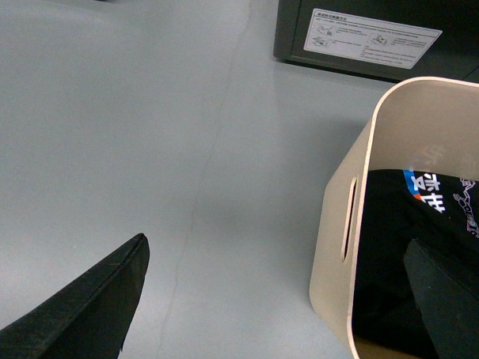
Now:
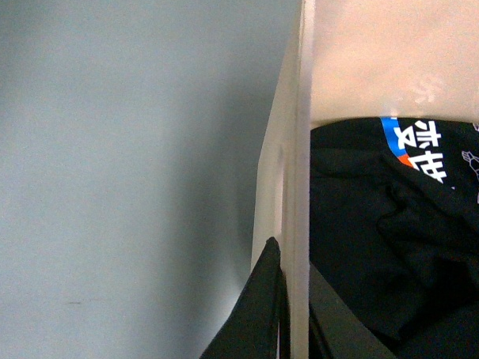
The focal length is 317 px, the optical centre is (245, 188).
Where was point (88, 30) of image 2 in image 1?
[185, 70]
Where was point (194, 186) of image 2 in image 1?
[263, 195]
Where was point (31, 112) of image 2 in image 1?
[139, 130]
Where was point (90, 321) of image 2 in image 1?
[176, 297]
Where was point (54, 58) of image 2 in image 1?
[158, 90]
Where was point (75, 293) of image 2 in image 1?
[165, 274]
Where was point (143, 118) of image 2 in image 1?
[225, 139]
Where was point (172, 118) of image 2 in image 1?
[247, 140]
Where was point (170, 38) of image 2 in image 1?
[248, 78]
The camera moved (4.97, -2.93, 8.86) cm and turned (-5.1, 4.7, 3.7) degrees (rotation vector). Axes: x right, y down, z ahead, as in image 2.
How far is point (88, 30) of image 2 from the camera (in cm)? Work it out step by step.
Match in image 1: (185, 70)
Lens distortion: small
With the camera's turn undone = (185, 70) rotated by (5.1, -4.7, -3.7) degrees = (146, 39)
Disparity in x = 146 - 88 = 58 px
Pixels from centre = 146 - 245 = -99 px
Depth = (focal length × move right - pixels from centre × move ahead) / disparity = (317 × 4.97 - (-99) × 8.86) / 58 = (1575.49 - (-877.14)) / 58 = 2452.63 / 58 = 42.3 cm
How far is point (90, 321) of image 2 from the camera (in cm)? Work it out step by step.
Match in image 1: (176, 297)
Lens distortion: small
With the camera's turn undone = (176, 297) rotated by (5.1, -4.7, -3.7) degrees = (157, 273)
Disparity in x = 157 - 90 = 67 px
Pixels from centre = 157 - 245 = -88 px
Depth = (focal length × move right - pixels from centre × move ahead) / disparity = (317 × 4.97 - (-88) × 8.86) / 67 = (1575.49 - (-779.68)) / 67 = 2355.17 / 67 = 35.2 cm
